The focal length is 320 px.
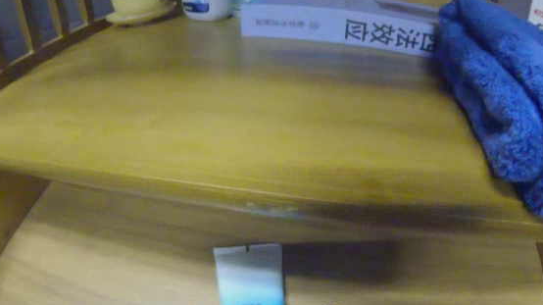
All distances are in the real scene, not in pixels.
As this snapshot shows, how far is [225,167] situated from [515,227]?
11.7 cm

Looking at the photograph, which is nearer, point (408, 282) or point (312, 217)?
point (312, 217)

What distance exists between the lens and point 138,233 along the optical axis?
220 millimetres

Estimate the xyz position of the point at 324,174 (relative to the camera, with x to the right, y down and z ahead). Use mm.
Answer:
(20, 9, 117)

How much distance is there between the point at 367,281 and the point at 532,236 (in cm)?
12.0

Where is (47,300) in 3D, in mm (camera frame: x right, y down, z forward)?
(-169, 117, 169)

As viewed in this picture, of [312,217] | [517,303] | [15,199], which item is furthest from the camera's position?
[15,199]

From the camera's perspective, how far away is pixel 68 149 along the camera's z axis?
0.13 m

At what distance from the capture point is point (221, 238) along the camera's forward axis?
0.714ft

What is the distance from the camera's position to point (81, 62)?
242 millimetres

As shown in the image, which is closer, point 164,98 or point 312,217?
point 312,217

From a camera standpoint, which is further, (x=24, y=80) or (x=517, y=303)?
(x=24, y=80)

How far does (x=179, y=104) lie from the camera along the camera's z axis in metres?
0.16

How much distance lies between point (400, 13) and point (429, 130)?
0.17 m

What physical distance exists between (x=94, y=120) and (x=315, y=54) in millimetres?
153

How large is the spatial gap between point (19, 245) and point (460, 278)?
36.1 centimetres

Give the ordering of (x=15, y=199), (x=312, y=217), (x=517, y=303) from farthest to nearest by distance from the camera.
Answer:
(x=15, y=199) → (x=517, y=303) → (x=312, y=217)

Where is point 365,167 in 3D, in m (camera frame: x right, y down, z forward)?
(0.036, 0.006, 0.120)

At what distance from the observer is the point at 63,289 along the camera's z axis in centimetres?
17.8

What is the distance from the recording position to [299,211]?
10.9cm

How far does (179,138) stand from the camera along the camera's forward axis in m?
0.14

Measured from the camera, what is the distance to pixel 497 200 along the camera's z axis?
0.341 ft

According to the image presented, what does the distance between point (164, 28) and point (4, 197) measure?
245mm
